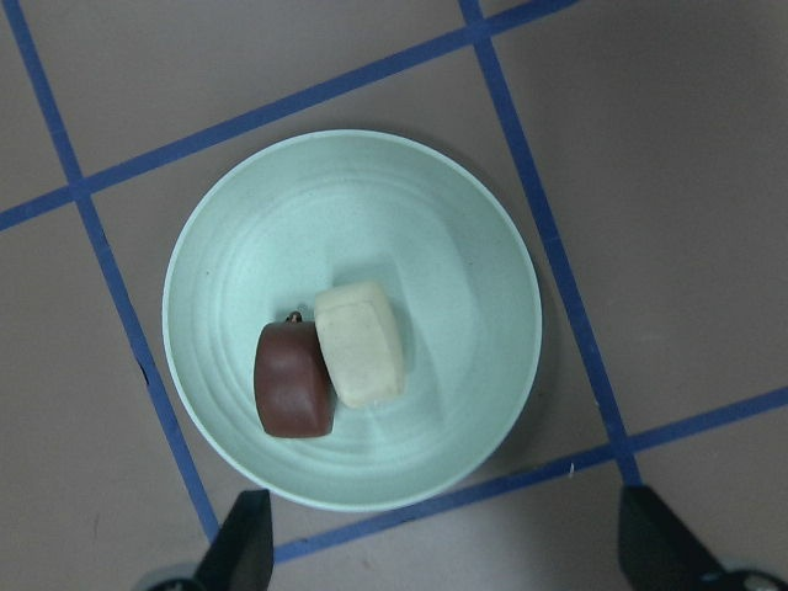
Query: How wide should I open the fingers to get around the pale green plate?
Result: 0.198 m
